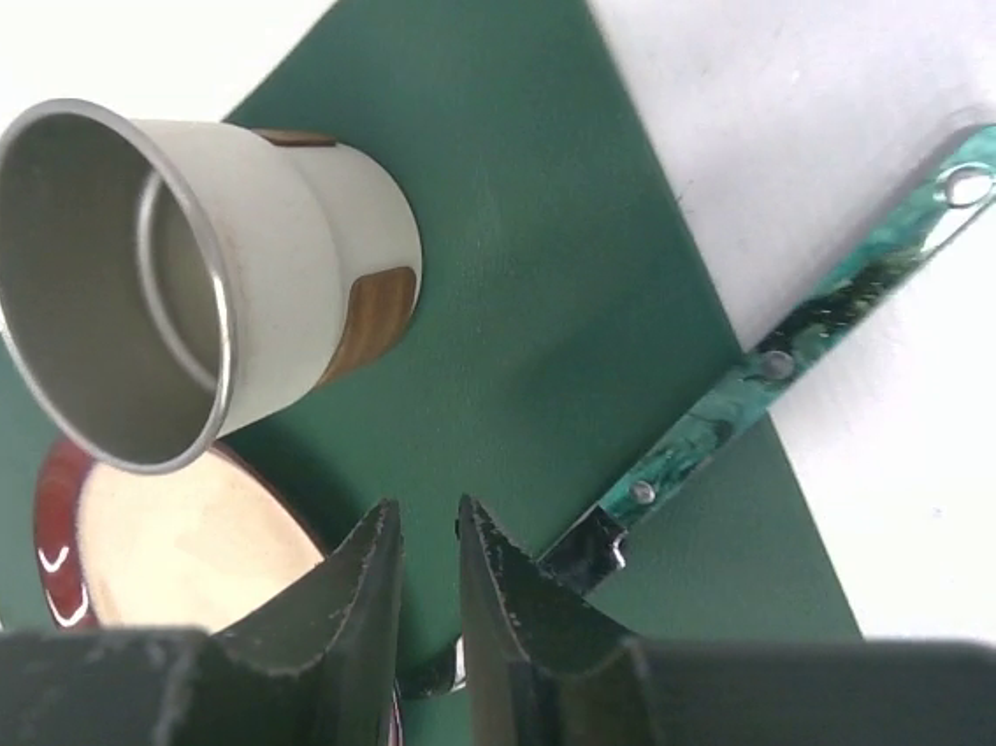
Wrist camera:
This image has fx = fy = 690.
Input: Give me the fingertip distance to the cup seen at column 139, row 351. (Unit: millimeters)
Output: 93 mm
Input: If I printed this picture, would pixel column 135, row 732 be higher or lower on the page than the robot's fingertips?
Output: lower
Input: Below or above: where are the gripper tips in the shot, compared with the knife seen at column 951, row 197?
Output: below
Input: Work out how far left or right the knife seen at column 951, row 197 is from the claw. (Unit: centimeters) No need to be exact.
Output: right 10 cm
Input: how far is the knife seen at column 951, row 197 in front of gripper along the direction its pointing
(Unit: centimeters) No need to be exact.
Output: 4 cm
